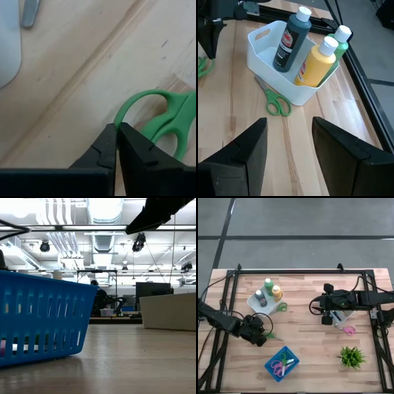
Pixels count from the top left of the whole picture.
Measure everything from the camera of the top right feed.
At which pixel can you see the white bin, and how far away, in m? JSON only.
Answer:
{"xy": [266, 46], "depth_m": 0.474}

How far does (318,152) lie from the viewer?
108mm

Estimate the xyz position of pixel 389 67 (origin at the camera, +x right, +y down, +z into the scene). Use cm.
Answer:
(124.0, -40.6, 251.9)

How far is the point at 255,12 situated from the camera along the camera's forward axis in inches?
21.16

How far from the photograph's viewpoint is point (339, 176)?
7.9 centimetres

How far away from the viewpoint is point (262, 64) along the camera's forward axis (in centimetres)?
38.8

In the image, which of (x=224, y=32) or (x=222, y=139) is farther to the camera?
(x=224, y=32)

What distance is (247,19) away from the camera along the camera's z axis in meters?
0.543

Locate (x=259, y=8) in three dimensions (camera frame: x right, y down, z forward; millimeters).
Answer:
(-121, -292, 570)

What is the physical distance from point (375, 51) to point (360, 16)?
0.957m

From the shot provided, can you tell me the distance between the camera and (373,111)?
48.7 centimetres

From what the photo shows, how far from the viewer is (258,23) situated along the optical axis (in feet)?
1.814

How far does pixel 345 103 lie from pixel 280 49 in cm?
22.1

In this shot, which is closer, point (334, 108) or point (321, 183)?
point (321, 183)

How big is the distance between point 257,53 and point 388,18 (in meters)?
3.476

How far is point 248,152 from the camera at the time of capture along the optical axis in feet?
0.207

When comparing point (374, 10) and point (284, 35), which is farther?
point (374, 10)

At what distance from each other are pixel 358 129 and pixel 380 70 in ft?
7.207
